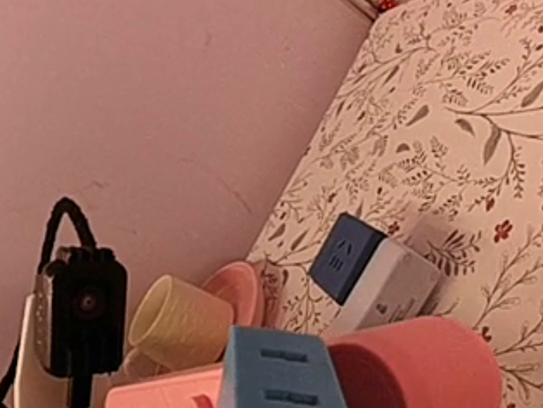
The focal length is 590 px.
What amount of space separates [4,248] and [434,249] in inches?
19.87

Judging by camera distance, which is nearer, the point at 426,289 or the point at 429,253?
the point at 426,289

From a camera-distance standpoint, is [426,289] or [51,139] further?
[51,139]

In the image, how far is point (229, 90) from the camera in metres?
0.79

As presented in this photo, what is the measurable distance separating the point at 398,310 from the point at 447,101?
0.24m

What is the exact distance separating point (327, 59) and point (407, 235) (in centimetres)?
43.2

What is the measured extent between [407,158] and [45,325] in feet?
1.32

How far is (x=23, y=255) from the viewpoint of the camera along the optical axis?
2.217 ft

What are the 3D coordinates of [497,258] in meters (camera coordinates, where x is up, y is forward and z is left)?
(-0.034, 0.385, -0.155)

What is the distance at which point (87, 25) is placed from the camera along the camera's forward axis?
70.8 centimetres

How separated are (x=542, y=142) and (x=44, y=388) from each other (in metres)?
0.36

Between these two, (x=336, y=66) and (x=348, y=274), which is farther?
(x=336, y=66)

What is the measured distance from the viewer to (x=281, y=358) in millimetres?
87

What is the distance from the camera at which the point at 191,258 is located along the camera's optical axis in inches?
30.36

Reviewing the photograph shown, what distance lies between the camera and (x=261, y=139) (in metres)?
0.81

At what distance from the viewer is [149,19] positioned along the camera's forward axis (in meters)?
0.74

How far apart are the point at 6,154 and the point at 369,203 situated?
433 mm

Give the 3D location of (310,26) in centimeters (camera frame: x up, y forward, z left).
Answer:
(25.7, 83.7, -6.1)

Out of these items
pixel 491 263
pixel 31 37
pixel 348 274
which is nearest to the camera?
pixel 491 263

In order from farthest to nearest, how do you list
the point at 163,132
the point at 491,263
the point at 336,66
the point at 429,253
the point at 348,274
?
the point at 336,66 > the point at 163,132 > the point at 429,253 > the point at 348,274 > the point at 491,263

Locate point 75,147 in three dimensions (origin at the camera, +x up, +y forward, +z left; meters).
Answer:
(0.073, 0.706, 0.242)

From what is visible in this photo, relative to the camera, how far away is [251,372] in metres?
0.08

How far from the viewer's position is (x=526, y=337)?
0.33 meters
